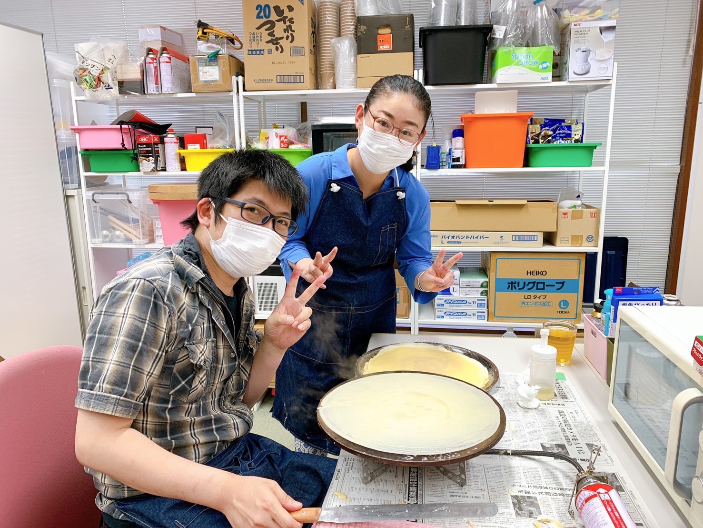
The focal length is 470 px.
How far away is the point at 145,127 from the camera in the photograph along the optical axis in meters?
2.92

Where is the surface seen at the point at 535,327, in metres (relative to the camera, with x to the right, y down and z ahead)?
(1.09, 0.37, 2.81)

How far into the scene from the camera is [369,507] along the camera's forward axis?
85cm

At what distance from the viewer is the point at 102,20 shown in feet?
11.2

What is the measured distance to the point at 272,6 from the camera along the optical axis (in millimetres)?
2633

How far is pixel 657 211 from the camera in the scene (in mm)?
3149

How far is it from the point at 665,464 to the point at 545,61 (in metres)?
2.26

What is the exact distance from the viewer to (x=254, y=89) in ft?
9.06

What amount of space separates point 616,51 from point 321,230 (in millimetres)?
2524

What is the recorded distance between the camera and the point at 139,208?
3054 millimetres

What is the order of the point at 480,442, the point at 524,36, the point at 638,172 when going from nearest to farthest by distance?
the point at 480,442 < the point at 524,36 < the point at 638,172

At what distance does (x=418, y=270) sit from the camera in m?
1.79

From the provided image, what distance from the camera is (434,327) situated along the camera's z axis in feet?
10.1

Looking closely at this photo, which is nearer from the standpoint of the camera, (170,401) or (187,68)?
(170,401)

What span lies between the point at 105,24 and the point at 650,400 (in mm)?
3954

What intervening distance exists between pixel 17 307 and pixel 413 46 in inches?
107

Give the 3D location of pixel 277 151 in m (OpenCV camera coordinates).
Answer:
(-0.43, -0.66, 2.78)

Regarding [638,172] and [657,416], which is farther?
[638,172]

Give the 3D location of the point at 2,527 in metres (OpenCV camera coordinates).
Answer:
(-0.67, 0.51, 0.91)

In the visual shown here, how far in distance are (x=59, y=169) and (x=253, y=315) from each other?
7.94 ft

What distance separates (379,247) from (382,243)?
0.07 ft

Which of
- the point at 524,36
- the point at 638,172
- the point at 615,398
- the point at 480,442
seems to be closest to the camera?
the point at 480,442

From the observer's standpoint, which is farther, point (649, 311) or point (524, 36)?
point (524, 36)
